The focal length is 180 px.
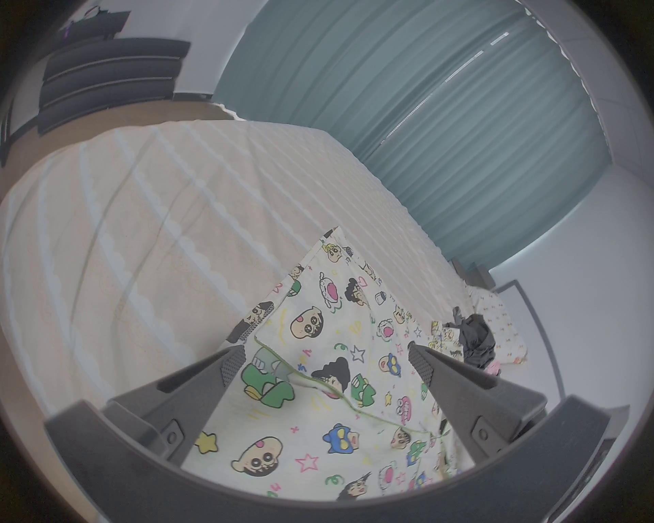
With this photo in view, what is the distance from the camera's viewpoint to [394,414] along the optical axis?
201mm

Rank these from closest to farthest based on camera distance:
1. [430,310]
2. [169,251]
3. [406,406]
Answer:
[169,251], [406,406], [430,310]

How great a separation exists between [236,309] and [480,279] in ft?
6.511

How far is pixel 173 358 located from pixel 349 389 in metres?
0.187

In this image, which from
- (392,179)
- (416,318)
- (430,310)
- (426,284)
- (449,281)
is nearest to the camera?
(416,318)

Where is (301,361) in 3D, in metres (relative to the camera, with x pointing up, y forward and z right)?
(-0.113, 0.183, -0.027)

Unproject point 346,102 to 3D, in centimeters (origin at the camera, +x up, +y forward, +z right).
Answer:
(118.2, 103.0, 15.7)

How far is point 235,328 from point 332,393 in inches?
5.17

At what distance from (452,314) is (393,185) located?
105.7 centimetres

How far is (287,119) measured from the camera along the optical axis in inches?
47.98

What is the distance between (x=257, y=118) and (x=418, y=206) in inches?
64.65

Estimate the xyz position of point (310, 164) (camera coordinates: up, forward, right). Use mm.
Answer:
(301, 508, -48)

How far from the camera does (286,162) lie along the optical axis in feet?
1.381

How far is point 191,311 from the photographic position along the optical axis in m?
0.140

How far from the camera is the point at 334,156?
2.449 ft

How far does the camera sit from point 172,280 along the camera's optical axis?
14.0cm

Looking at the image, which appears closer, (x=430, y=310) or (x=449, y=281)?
(x=430, y=310)

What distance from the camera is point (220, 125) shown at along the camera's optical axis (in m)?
0.337

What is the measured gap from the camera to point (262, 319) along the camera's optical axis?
18.0 centimetres

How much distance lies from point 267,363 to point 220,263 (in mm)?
122

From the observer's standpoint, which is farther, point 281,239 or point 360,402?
point 281,239

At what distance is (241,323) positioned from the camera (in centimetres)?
16.4

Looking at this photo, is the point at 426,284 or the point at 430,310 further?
the point at 426,284
